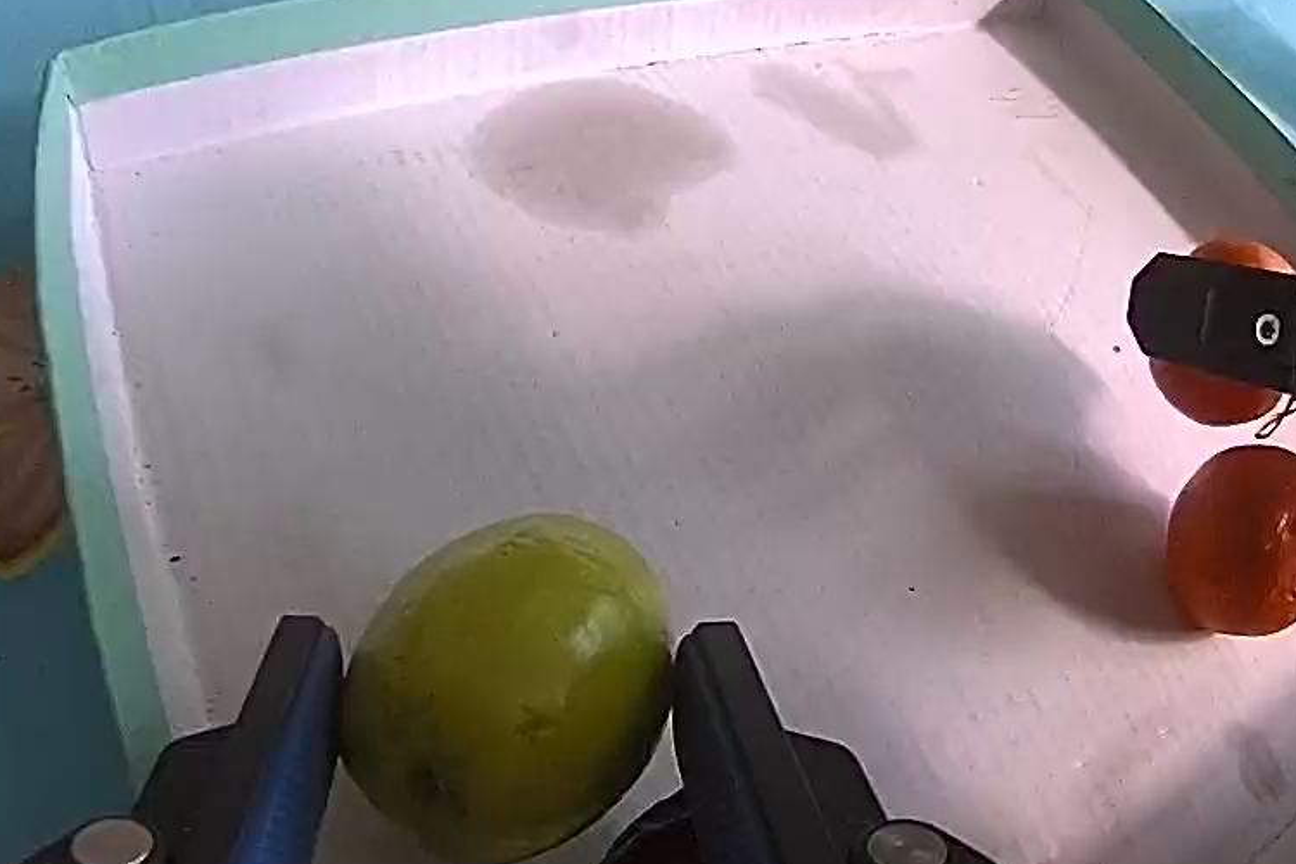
### Which has more distance from the camera: the small orange at pixel (1250, 524) or the green fruit at pixel (510, 673)?
the small orange

### Quick check: width of the green fruit at pixel (510, 673)? A rough figure will do.
34 millimeters

### how far away is the small orange at pixel (1250, 524) from the green fruit at pixel (510, 673)
A rough figure will do.
138 millimeters

